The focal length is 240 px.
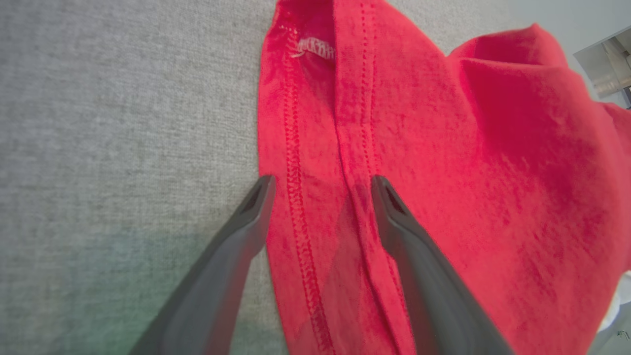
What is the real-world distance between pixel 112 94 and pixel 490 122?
18.1 centimetres

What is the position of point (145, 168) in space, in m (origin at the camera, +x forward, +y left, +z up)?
(0.078, 0.056, 0.001)

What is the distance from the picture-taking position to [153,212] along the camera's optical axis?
7.6cm

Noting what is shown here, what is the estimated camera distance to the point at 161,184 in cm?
7.9

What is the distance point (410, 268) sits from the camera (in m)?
0.07

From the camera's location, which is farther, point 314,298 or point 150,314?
point 314,298

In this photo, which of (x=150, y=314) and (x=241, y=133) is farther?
(x=241, y=133)

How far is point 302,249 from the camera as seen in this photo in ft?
0.31

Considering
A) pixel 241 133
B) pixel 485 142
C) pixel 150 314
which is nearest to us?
pixel 150 314

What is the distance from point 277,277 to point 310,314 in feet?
0.06

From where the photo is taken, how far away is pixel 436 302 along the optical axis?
59 millimetres

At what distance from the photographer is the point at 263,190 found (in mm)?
86

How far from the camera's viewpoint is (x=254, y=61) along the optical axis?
0.331ft

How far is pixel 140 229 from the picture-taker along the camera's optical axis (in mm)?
74

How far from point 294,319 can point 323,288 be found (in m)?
0.02

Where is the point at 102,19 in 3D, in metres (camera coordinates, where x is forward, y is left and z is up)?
(0.079, 0.075, 0.054)

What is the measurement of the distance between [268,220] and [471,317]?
2.51 inches

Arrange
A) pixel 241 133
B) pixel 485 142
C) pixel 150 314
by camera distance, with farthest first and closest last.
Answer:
pixel 485 142 > pixel 241 133 > pixel 150 314

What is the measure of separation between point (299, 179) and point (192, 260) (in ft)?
0.15

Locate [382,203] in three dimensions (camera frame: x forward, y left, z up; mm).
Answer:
(87, -24, -11)

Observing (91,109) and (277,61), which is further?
(277,61)

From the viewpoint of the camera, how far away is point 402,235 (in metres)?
0.07

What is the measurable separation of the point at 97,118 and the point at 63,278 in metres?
0.05
